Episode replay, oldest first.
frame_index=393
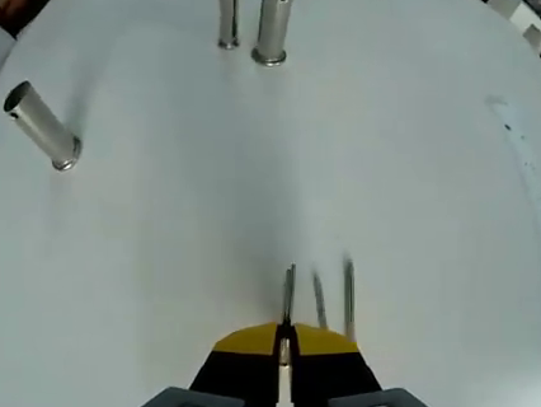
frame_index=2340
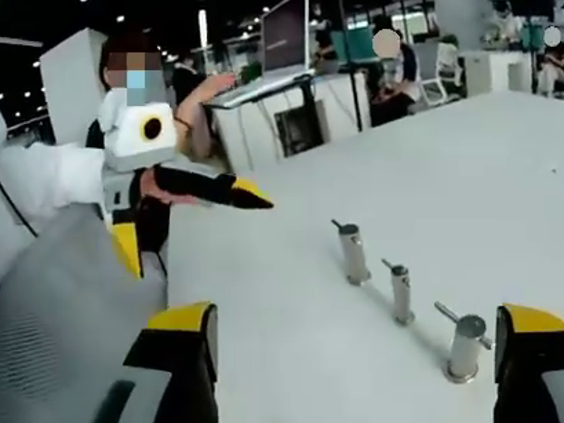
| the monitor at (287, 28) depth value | 76.1cm |
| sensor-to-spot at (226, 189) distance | 30.1cm |
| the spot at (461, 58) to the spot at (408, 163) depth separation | 219.6cm |
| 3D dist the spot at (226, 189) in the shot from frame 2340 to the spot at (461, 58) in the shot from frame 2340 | 370.3cm |
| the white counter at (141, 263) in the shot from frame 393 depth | 12.7cm |
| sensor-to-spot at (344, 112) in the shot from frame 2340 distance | 219.2cm |
